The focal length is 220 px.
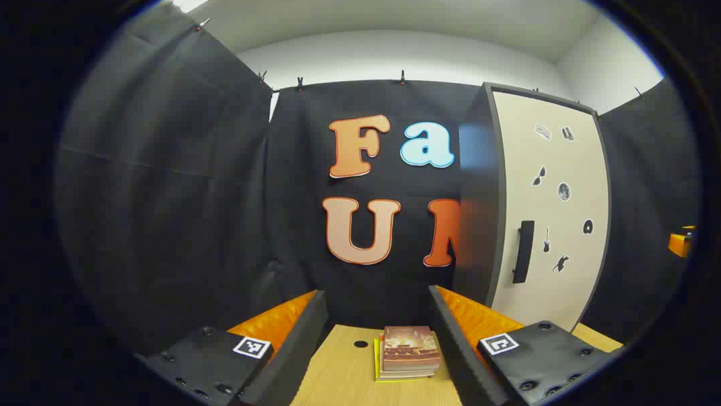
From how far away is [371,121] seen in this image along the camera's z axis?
3.192 feet

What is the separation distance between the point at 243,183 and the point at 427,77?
1153 millimetres

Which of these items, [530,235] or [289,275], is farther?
[289,275]

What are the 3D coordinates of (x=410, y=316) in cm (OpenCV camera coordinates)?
(21.7, 59.1, 83.6)

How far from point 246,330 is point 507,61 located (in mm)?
2352

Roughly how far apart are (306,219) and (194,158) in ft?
1.962

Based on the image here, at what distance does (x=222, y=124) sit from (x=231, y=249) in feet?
1.843

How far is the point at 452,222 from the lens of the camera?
82.4 cm

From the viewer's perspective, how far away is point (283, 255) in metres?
0.979

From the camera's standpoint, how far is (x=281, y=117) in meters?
1.053

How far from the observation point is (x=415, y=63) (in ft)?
4.391

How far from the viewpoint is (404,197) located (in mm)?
896

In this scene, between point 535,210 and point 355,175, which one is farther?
point 355,175

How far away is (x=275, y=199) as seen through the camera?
996 millimetres

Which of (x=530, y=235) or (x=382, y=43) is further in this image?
(x=382, y=43)

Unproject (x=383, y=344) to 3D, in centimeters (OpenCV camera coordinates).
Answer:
(7.0, 56.5, 59.5)

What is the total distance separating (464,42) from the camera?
4.181 ft

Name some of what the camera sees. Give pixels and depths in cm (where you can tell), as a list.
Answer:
- cabinet [551, 172]: 32.7 cm
- table [341, 394]
